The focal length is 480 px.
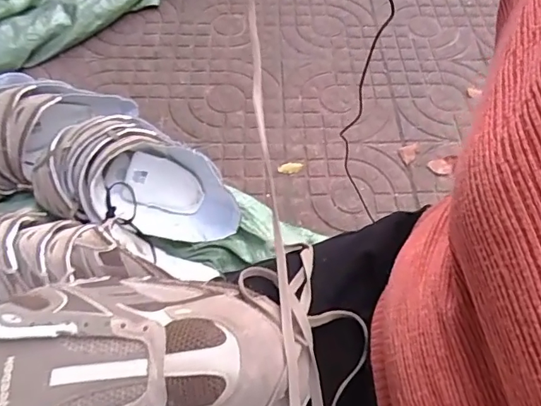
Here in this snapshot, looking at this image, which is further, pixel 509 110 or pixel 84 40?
pixel 84 40

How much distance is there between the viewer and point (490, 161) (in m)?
0.230

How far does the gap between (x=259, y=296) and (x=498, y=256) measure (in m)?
0.225

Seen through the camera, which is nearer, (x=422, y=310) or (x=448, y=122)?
(x=422, y=310)

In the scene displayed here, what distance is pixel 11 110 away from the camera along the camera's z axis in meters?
0.767

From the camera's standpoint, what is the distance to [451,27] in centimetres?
116.9

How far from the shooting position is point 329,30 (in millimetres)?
1166

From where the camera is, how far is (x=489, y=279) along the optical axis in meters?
0.227

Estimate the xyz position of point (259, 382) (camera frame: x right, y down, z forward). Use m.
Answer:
(-0.006, 0.123, 0.347)

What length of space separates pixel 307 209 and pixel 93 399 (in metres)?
0.602

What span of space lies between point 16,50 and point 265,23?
1.838 ft

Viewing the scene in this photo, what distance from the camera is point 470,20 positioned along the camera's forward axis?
1196mm

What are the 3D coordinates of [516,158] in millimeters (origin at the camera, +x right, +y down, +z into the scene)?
(115, -21, 216)

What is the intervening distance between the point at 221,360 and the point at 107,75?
2.829ft

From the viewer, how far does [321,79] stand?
1.076 m

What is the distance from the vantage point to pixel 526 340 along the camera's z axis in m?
0.207

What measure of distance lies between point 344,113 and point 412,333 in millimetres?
780

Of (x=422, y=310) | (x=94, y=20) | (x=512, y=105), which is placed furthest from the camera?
(x=94, y=20)

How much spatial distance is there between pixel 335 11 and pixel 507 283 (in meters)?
1.127

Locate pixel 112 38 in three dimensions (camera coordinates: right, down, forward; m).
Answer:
(-0.364, -0.386, 1.101)

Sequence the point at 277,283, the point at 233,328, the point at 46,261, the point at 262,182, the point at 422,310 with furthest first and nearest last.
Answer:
the point at 262,182, the point at 46,261, the point at 277,283, the point at 233,328, the point at 422,310

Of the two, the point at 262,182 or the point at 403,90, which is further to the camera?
the point at 403,90

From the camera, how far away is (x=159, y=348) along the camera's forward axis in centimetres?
36.2
